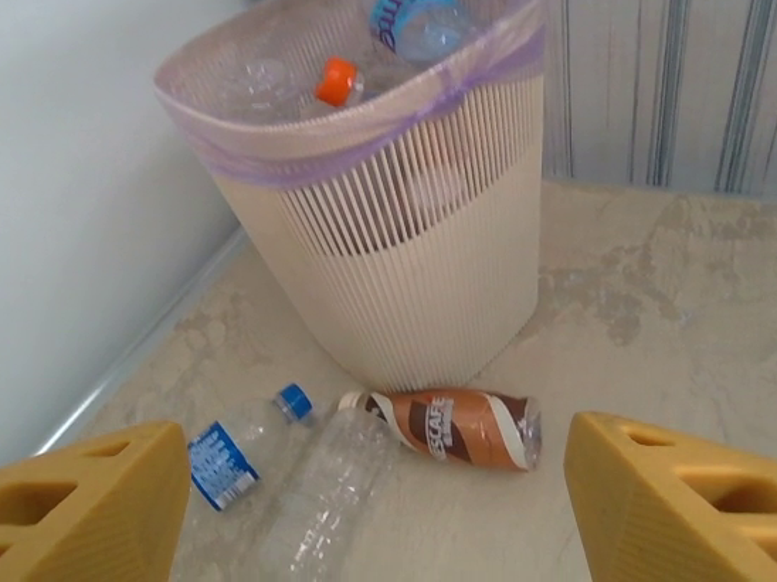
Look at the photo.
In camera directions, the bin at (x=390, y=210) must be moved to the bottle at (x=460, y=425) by 5 cm to the right, 15 cm down and 6 cm forward.
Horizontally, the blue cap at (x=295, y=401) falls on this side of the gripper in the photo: left
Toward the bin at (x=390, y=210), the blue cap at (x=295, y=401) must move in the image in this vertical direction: up.
